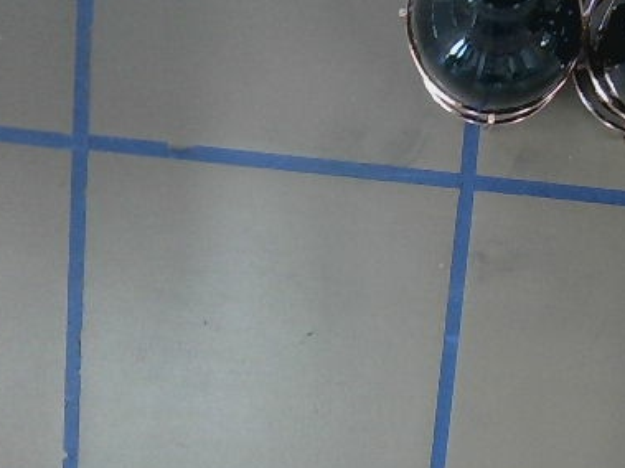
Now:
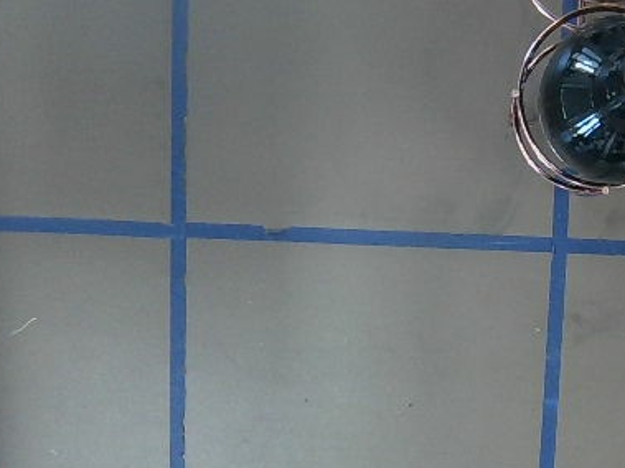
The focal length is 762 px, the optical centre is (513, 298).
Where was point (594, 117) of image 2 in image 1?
[462, 35]
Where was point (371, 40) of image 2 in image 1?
out of view
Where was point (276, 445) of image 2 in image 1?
[173, 366]
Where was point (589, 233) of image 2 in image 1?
[497, 171]
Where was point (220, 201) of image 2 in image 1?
[123, 115]
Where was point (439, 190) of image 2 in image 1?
[347, 117]
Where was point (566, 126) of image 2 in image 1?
[438, 45]
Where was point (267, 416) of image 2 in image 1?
[165, 336]
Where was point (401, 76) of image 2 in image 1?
out of view
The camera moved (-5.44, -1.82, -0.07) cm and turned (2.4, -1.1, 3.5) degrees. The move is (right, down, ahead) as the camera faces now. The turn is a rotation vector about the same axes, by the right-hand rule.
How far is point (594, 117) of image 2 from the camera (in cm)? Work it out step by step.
Match in image 1: (462, 35)
Lens distortion: small
Corrected for the turn = (462, 35) rotated by (-2.4, 1.1, -3.5) degrees = (462, 74)
Parallax in x = 462 - 594 = -132 px
Pixels from centre = 462 - 513 = -51 px
Depth = (focal length * move right - pixels from centre * move ahead) / parallax = (762 * (-5.44) - (-51) * (-0.07)) / (-132) = (-4145.28 - 3.57) / (-132) = -4148.85 / (-132) = 31.4 cm
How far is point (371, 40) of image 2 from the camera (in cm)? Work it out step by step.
Match in image 1: out of view, so can't triangulate
Depth: about 47.8 cm
